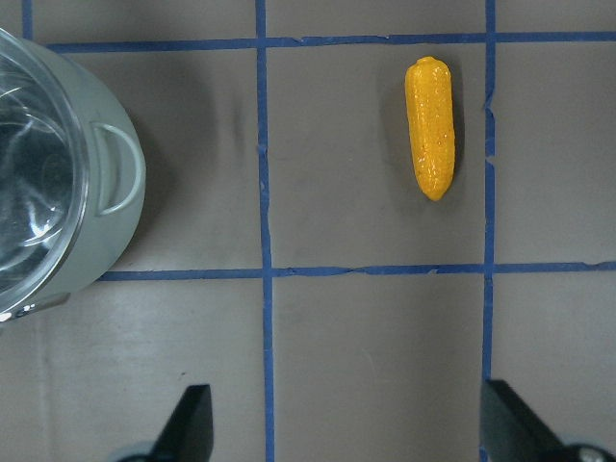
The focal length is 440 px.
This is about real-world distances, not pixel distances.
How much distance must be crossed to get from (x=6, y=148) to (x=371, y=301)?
391 millimetres

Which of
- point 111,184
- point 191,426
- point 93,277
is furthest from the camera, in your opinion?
point 93,277

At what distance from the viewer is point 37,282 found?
0.342 metres

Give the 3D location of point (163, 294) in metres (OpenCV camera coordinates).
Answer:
(-0.162, 0.071, 0.477)

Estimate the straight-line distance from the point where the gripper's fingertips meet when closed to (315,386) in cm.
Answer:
34.4

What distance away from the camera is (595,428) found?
1.600ft

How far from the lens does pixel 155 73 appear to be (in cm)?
45.7

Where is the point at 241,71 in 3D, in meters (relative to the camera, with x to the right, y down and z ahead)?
(-0.075, -0.161, 0.457)

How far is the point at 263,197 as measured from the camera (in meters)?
0.468

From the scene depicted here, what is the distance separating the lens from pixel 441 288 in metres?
0.476

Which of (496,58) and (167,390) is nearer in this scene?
(496,58)

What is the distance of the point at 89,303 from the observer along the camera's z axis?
47.7 centimetres

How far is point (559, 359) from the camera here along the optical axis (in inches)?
18.96

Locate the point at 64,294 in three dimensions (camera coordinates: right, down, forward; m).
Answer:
(-0.221, 0.059, 0.394)

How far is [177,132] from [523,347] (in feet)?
1.424

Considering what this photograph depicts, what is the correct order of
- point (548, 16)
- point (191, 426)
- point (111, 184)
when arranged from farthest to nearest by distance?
point (548, 16)
point (111, 184)
point (191, 426)

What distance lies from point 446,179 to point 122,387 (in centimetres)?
40.8

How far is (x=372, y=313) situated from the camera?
47.8cm

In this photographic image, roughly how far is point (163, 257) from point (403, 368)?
28.5 cm

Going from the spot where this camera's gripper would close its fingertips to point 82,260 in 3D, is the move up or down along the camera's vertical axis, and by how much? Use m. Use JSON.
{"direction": "up", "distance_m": 0.033}

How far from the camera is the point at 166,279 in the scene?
475mm

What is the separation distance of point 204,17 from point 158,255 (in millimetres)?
250

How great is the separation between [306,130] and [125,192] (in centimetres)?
18.8

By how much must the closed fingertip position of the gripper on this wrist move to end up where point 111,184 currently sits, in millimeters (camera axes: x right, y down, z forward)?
(-173, -95, 196)

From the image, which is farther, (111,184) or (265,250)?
(265,250)

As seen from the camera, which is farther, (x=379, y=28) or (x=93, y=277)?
(x=379, y=28)

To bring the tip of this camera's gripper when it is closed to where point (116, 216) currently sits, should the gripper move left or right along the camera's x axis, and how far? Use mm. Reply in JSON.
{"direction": "left", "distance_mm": 179}
